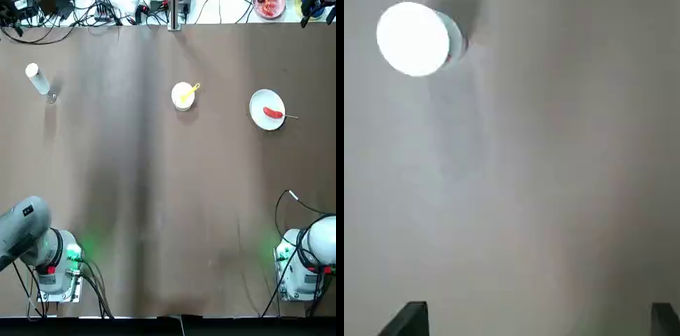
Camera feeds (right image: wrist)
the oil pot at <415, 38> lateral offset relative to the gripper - Left by 4.7 in.
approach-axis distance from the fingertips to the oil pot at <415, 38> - 7.2 in.
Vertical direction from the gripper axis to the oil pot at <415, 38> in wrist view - Up.
